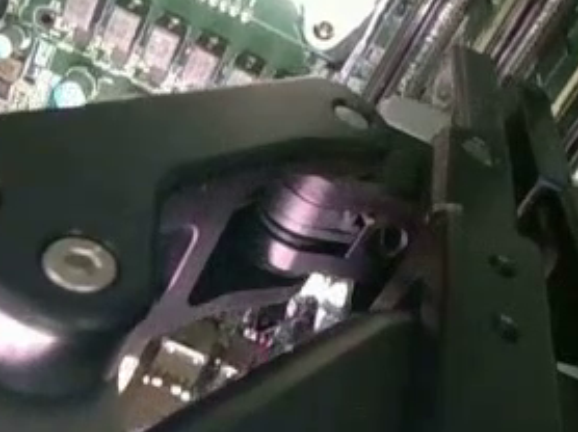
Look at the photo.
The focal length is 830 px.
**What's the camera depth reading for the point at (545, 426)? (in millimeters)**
74 mm

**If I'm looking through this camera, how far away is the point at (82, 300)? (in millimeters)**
73 mm

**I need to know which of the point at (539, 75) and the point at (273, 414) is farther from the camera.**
The point at (539, 75)

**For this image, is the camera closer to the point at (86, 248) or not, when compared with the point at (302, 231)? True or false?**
True

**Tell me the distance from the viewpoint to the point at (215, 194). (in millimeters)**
98 mm

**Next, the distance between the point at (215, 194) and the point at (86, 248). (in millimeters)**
22 mm

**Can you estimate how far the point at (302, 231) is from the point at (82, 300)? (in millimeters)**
46 mm

